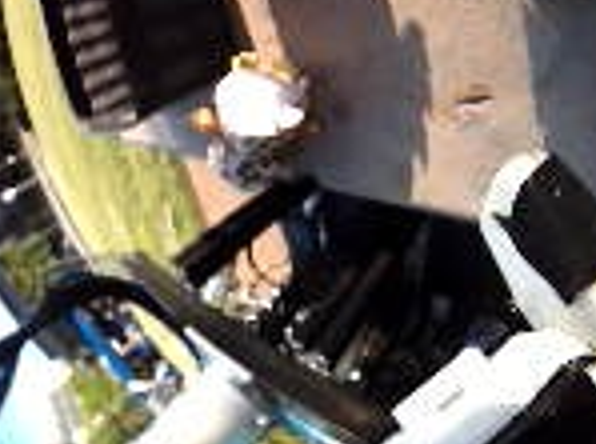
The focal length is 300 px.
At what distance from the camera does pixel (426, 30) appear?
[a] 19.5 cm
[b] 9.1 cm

a

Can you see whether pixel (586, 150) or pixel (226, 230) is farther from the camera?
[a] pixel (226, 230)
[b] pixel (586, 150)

a

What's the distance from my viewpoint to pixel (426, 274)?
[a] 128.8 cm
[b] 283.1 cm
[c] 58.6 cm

c

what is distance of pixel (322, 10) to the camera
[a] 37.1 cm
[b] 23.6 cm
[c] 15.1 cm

b

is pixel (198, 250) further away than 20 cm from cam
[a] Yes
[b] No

a

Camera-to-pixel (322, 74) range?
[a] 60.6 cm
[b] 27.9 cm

b

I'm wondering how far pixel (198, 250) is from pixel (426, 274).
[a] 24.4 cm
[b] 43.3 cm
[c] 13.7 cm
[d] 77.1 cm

b

